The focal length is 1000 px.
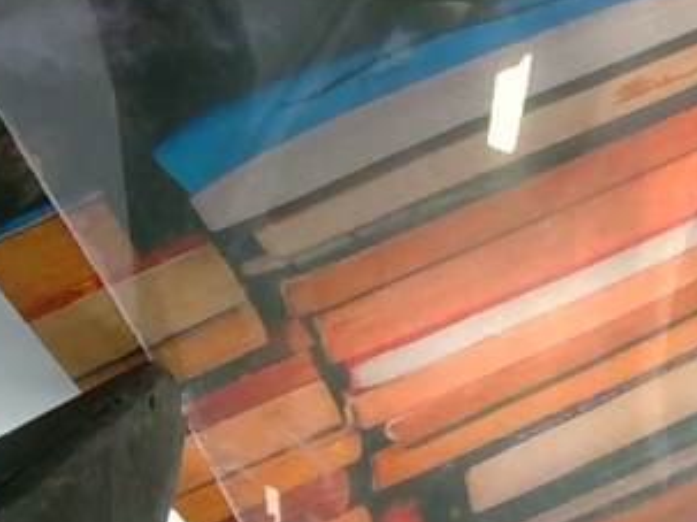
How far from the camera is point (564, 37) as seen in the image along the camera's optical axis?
0.132 m

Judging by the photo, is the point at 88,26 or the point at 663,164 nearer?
the point at 88,26

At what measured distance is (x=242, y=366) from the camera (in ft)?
0.518

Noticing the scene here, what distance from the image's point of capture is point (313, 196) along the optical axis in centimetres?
13.9

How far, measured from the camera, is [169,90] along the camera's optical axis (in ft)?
0.402

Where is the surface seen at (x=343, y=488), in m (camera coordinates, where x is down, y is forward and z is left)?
(0.043, 0.188, 0.000)

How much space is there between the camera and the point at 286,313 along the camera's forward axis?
0.502 ft

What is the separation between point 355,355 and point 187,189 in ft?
0.147

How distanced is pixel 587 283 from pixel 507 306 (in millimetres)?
15

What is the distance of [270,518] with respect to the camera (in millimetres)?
187

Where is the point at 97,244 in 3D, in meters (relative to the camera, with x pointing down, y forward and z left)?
(-0.002, 0.135, 0.032)

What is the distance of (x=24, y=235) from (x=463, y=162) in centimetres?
5.9

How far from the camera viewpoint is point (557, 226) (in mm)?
155

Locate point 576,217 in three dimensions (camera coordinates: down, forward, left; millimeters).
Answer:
(-7, 155, -36)

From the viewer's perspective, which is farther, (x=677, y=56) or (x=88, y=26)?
(x=677, y=56)

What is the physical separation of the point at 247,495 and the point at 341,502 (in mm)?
20

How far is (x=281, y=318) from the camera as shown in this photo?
0.153m

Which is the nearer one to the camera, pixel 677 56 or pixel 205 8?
pixel 205 8

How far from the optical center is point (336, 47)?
124mm

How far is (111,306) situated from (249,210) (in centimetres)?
2.4

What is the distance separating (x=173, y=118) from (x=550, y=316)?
0.076m
